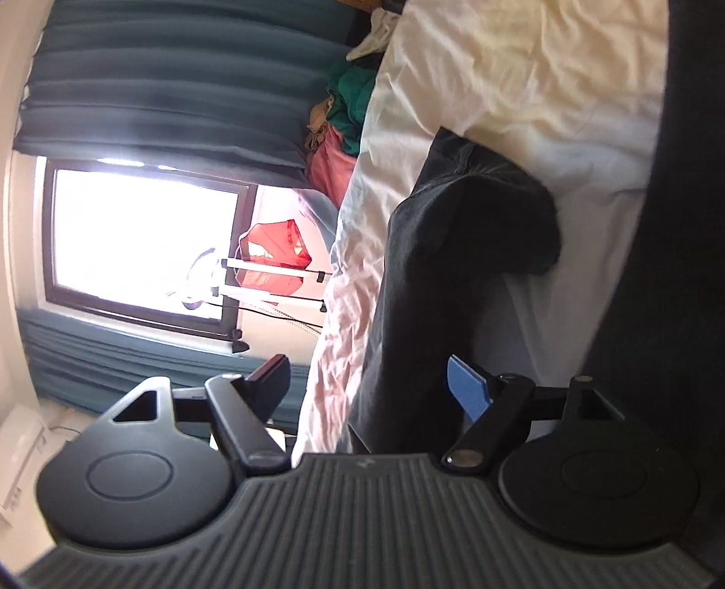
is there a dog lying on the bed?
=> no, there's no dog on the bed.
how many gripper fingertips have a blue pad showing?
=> just one
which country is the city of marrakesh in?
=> marrakesh is in morocco.
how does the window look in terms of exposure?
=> blown out to white
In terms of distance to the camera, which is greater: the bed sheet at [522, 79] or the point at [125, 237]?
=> The point at [125, 237]
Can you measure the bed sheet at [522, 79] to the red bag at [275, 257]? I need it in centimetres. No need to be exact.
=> Approximately 124 centimeters
